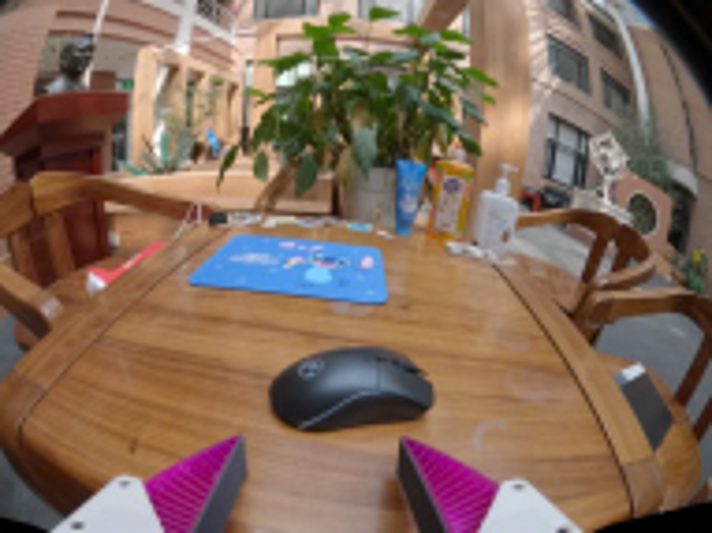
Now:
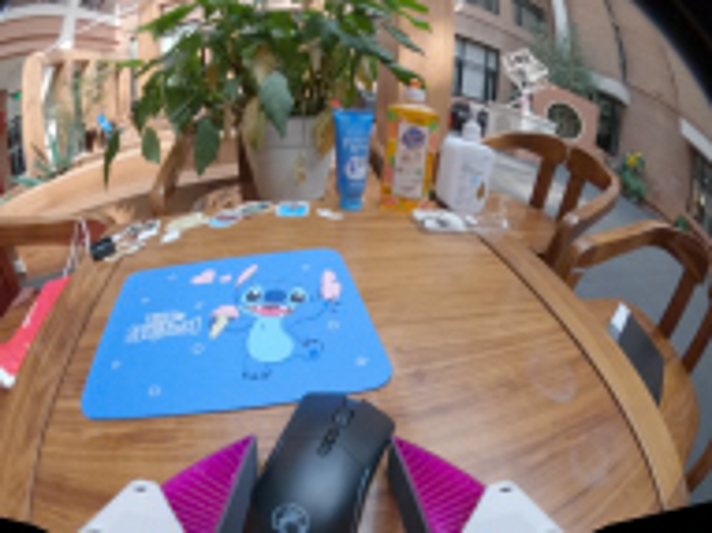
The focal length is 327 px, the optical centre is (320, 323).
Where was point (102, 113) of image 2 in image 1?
[212, 129]
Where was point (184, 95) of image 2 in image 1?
[294, 130]
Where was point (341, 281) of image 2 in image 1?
[375, 262]
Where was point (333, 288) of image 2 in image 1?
[368, 263]
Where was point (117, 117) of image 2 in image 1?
[226, 137]
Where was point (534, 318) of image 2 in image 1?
[511, 308]
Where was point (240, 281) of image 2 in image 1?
[310, 250]
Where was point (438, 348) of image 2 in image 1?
[423, 300]
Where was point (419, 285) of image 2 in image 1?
[428, 275]
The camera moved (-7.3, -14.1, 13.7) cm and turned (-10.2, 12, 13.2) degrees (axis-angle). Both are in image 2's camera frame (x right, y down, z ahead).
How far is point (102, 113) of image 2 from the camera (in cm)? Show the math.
Same point in image 1: (212, 129)
Lens distortion: too large to triangulate
Estimated depth ≈ 395.0 cm
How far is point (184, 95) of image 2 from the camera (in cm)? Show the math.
Same point in image 1: (294, 130)
Lens distortion: too large to triangulate
Estimated depth ≈ 77.7 cm
